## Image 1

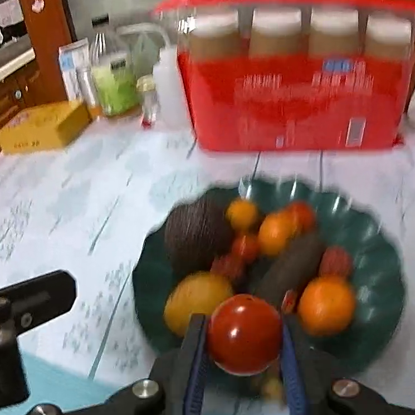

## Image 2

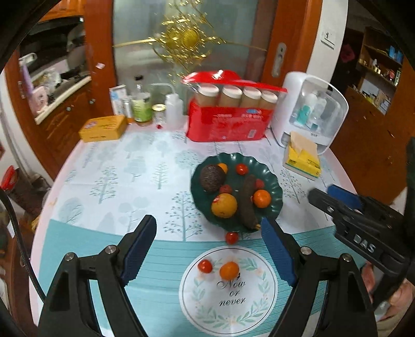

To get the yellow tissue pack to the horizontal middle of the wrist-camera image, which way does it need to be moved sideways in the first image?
right

